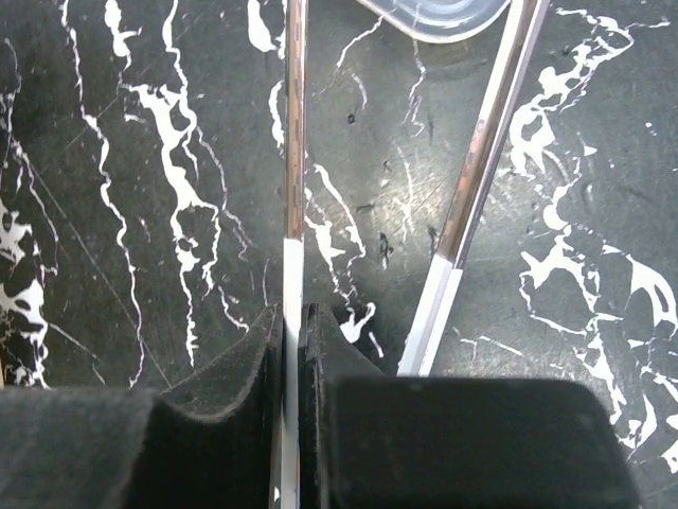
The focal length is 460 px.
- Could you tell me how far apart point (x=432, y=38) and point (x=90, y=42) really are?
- approx. 0.162 m
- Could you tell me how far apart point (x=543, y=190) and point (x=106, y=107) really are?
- approx. 0.200 m
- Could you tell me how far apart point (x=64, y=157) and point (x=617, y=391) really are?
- approx. 0.265 m
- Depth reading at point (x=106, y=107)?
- approx. 0.216 m
